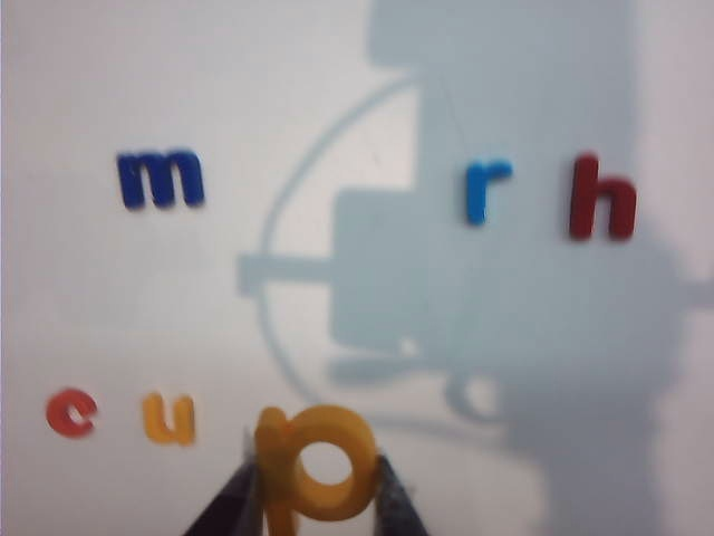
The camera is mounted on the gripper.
For the point at (696,495) and the point at (600,72), whose distance to the camera is larger? Use a full sentence. Between the point at (696,495) and the point at (600,72), the more distant from the lens is the point at (696,495).
camera to the point at (144,55) distance pls
Report lengths in m. Roughly is fine. Use a full sentence. The range from the camera to the point at (144,55) is 0.20m.
What's the camera depth reading for the point at (356,28), in m? Roughly is fine. Use a full sentence. From the lens, the point at (356,28) is about 0.19m away.
